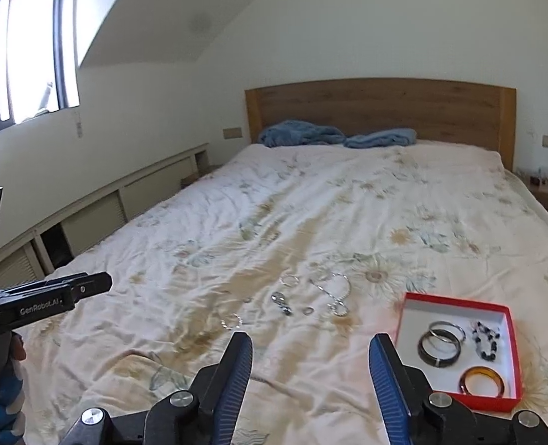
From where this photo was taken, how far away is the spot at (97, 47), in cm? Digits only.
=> 134
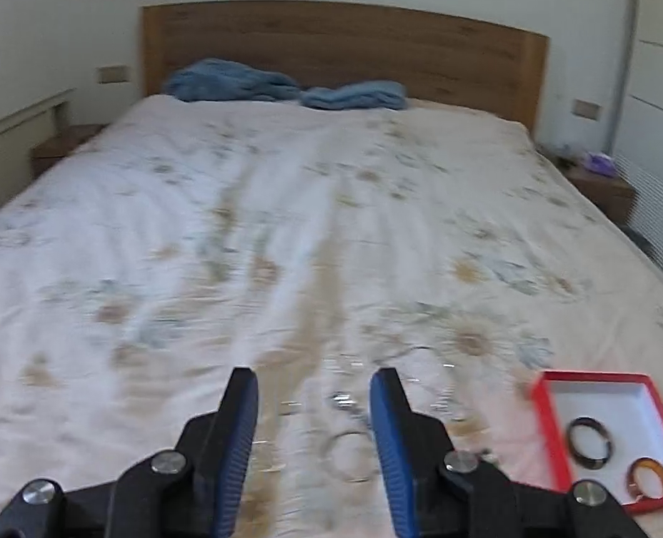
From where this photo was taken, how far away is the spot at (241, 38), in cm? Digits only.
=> 170
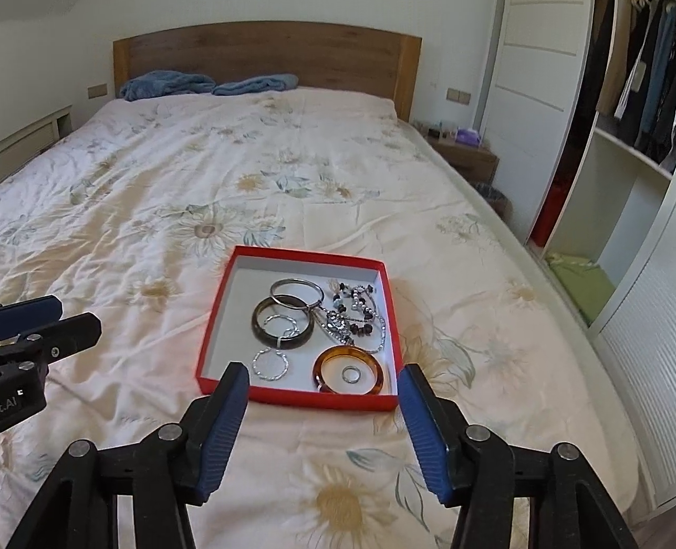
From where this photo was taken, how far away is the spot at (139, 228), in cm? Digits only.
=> 51
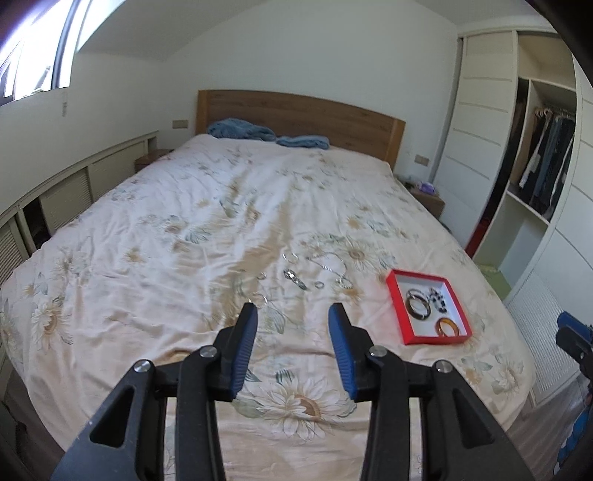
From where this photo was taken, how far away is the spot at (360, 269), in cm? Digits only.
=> 59
